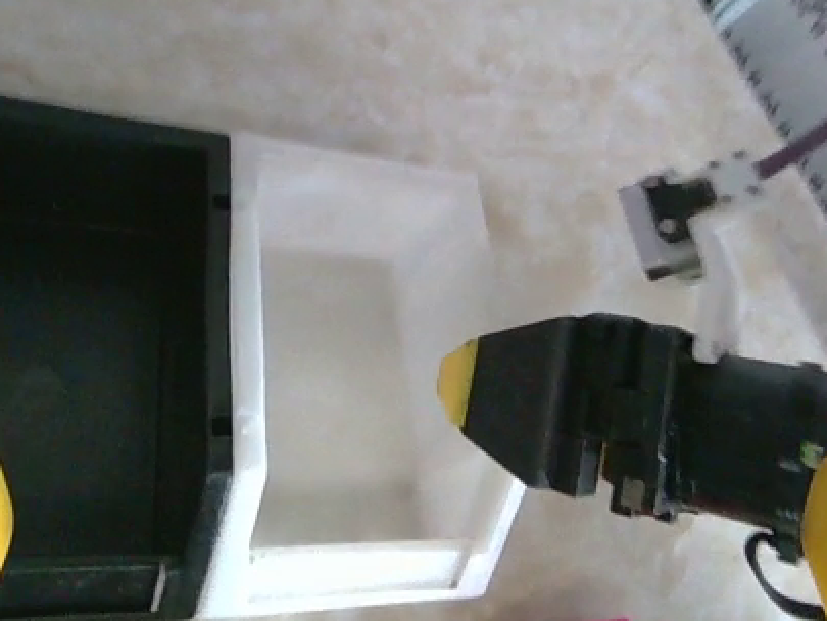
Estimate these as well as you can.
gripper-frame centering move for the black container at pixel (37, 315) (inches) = 6 left, 5 down
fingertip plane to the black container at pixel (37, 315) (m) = 0.21
